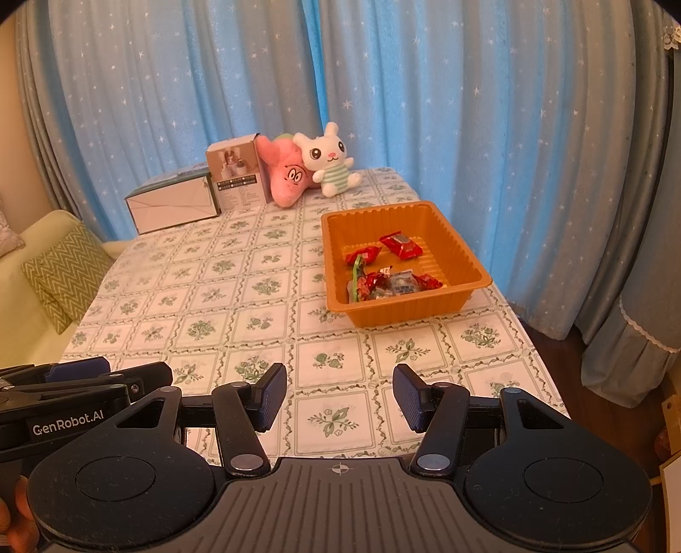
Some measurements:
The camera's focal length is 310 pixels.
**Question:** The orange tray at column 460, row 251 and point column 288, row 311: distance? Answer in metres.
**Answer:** 0.279 metres or so.

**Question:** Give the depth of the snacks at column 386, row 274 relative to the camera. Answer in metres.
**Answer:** 0.491 metres.

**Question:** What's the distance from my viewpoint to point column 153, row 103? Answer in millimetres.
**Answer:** Its depth is about 909 millimetres.

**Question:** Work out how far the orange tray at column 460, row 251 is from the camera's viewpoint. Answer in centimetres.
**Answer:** The orange tray at column 460, row 251 sits about 45.8 centimetres away.

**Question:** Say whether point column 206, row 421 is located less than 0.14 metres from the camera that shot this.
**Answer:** Yep

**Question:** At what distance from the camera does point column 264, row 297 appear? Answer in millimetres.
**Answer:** 525 millimetres, roughly.

